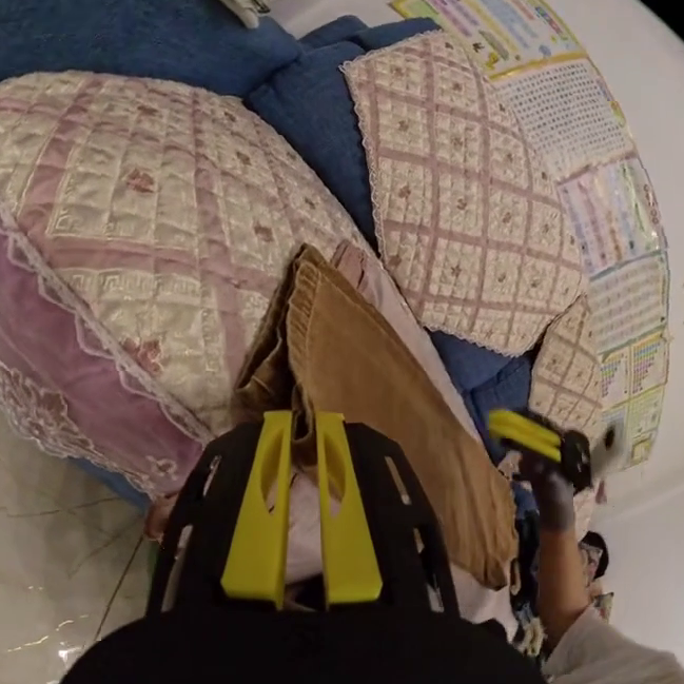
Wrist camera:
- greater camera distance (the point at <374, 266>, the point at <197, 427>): The point at <374, 266>
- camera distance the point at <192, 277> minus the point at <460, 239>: -86.0 centimeters
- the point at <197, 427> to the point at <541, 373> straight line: 197.3 centimeters
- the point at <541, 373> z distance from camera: 166.6 centimeters
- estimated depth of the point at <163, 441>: 32.3 centimeters
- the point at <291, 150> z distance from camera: 107.7 centimeters
